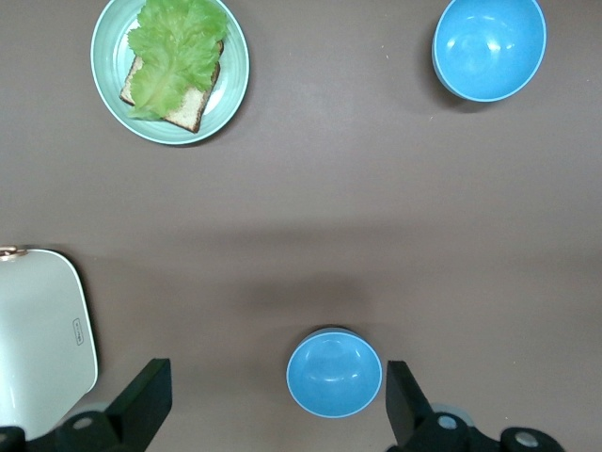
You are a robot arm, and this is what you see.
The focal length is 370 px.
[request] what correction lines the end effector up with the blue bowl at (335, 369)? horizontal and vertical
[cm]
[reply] Right: 5.8 cm, down: 18.5 cm
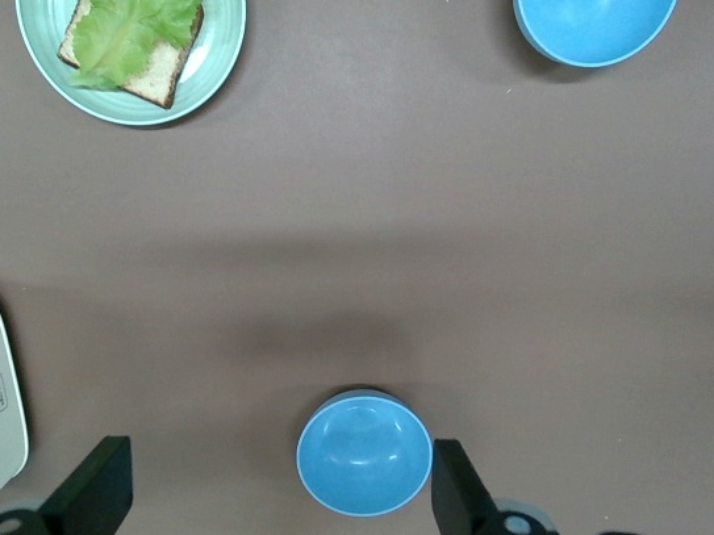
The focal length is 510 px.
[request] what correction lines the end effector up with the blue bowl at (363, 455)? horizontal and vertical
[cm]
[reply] Right: 6.0 cm, down: 18.5 cm
